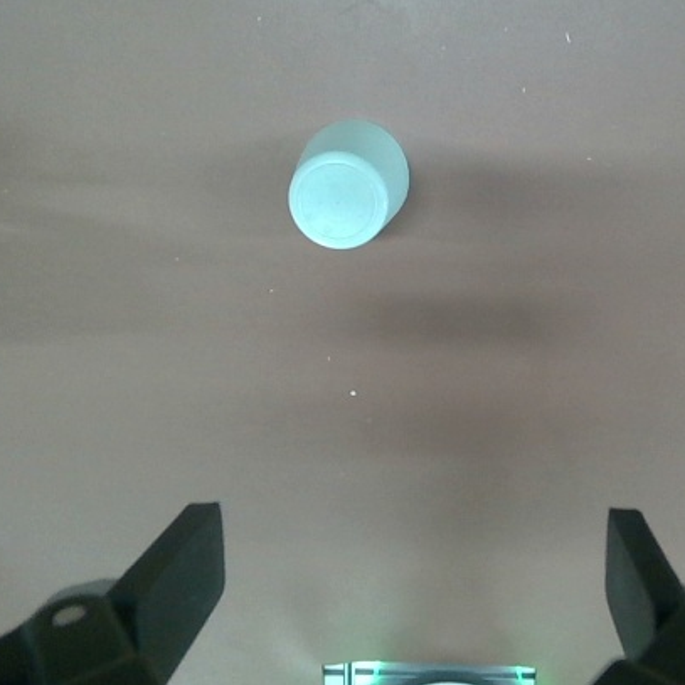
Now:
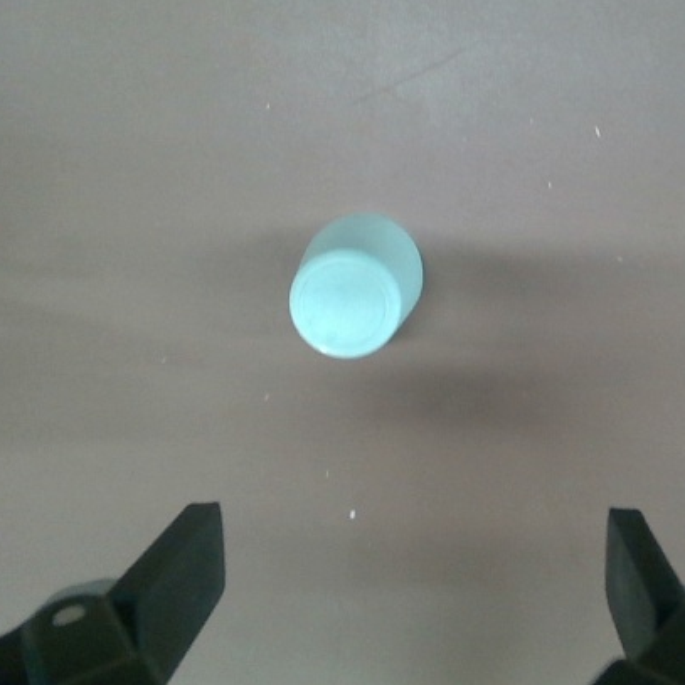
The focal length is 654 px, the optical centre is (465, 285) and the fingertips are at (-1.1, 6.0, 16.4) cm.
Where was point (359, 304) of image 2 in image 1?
[351, 201]
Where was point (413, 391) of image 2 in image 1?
[405, 282]
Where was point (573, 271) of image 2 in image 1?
[547, 172]
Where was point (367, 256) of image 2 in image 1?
[357, 158]
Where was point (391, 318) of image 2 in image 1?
[380, 214]
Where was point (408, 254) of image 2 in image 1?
[394, 157]
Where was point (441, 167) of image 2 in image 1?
[423, 75]
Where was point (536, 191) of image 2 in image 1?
[511, 96]
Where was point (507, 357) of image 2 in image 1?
[489, 251]
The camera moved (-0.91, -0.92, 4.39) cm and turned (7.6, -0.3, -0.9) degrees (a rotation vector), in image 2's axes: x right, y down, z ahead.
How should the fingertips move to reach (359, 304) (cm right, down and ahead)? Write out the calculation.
In image 1: (351, 201)
Lens distortion: small, but the shift is too small to rely on once the turn is undone
Depth ~ 32.6 cm
Right of the camera = (x - centre x) * depth / focal length = (359 - 465) * 32.6 / 654 = -5.3 cm
Down from the camera = (y - centre y) * depth / focal length = (304 - 285) * 32.6 / 654 = 0.9 cm
From the fingertips = (right, down, depth) - fingertips = (-5.3, 0.9, 32.6) - (-1.1, 6.0, 16.4) = (-4.2, -5.1, 16.2) cm
If I closed now, would that point be between the fingertips? no
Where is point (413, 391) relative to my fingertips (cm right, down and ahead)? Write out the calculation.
In image 1: (405, 282)
Lens distortion: small
With the camera's turn undone = (405, 282) rotated by (-7.6, 0.3, 0.9) degrees = (407, 368)
Disparity in y = 368 - 391 = -23 px
Pixels from centre = 368 - 285 = 83 px
Depth = (focal length * move down - pixels from centre * move ahead) / disparity = (654 * (-0.92) - 83 * 4.39) / (-23) = (-601.68 - 364.37) / (-23) = -966.05 / (-23) = 42.0 cm
Right of the camera = (x - centre x) * depth / focal length = (413 - 465) * 42.0 / 654 = -3.3 cm
Down from the camera = (y - centre y) * depth / focal length = (391 - 285) * 42.0 / 654 = 6.8 cm
From the fingertips = (right, down, depth) - fingertips = (-3.3, 6.8, 42.0) - (-1.1, 6.0, 16.4) = (-2.2, 0.8, 25.6) cm
If I closed now, would that point be between the fingertips? no
